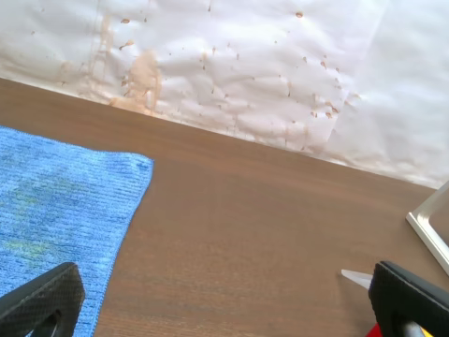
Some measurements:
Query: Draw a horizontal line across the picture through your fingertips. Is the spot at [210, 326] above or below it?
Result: Below
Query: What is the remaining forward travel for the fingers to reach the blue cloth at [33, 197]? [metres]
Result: 0.202 m
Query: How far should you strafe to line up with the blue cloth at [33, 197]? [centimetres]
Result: Left: 22.1 cm
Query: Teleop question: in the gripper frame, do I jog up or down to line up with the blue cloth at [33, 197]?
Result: Down
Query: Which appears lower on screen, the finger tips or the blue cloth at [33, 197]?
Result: The finger tips
